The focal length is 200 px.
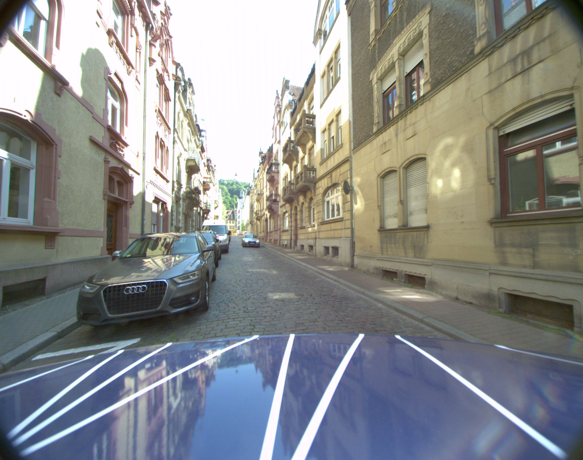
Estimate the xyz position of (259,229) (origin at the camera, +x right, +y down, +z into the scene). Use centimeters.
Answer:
(-658, -62, 4027)

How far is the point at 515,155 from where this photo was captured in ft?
12.6

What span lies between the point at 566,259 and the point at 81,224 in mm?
10533

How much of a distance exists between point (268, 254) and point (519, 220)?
1333 cm

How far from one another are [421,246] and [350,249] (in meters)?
3.41

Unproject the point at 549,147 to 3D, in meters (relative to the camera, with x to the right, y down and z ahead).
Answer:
(4.26, -1.41, 3.39)

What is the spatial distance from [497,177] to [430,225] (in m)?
1.62

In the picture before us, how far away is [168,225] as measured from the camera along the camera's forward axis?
13510mm

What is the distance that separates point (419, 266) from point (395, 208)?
2057mm

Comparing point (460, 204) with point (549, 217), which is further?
point (460, 204)

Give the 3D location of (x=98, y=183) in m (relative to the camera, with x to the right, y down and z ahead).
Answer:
(-6.25, -1.56, 6.58)

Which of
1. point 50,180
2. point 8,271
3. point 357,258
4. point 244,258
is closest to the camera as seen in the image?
point 8,271

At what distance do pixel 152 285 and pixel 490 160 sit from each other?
648cm

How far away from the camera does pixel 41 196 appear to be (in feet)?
15.6

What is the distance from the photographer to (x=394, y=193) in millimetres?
6633

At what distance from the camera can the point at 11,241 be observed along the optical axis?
3980mm

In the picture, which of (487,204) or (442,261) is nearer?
(487,204)

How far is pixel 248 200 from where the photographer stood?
59796 mm

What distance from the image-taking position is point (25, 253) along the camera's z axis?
4.30 m

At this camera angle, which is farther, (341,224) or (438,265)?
(341,224)

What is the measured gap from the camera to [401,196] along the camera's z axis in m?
6.07

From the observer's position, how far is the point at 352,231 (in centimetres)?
872

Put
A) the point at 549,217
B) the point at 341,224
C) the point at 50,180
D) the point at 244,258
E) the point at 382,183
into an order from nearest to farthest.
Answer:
the point at 549,217, the point at 50,180, the point at 382,183, the point at 341,224, the point at 244,258
